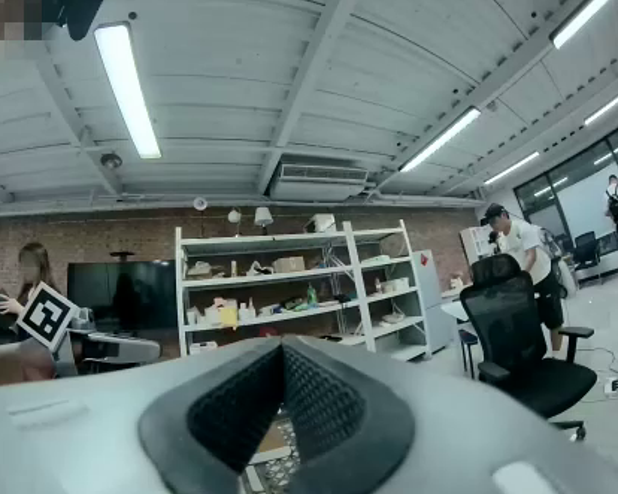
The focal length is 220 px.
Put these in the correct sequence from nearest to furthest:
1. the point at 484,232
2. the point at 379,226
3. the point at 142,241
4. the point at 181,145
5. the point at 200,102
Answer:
the point at 200,102 < the point at 181,145 < the point at 142,241 < the point at 379,226 < the point at 484,232

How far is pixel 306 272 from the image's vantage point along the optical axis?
238.3 cm

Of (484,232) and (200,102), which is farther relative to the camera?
(484,232)

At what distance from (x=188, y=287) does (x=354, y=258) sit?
75.79 inches

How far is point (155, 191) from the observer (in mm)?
2597

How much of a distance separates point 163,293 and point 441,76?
3.44 meters

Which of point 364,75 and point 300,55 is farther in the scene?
point 364,75

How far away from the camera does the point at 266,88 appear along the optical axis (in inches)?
62.55

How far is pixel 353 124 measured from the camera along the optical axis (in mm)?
2270

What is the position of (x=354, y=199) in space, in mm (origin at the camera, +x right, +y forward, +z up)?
(749, 3585, 769)

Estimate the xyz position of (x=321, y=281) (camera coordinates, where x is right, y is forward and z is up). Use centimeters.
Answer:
(17.5, 306.3, -46.9)

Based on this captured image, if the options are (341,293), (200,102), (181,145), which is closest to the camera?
(200,102)

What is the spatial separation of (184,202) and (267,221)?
111.9cm

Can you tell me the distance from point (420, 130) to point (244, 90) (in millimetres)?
2206

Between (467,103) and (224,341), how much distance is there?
3.82m

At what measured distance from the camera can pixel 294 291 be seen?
112.23 inches

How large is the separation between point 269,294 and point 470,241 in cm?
445.1

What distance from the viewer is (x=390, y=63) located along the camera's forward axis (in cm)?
152.1

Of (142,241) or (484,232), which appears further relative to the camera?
(484,232)

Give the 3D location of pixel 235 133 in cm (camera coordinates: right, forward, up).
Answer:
(-74.5, 203.7, 116.0)

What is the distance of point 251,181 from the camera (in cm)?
301.0

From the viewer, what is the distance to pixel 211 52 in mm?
1149

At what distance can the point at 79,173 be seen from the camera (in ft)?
5.71
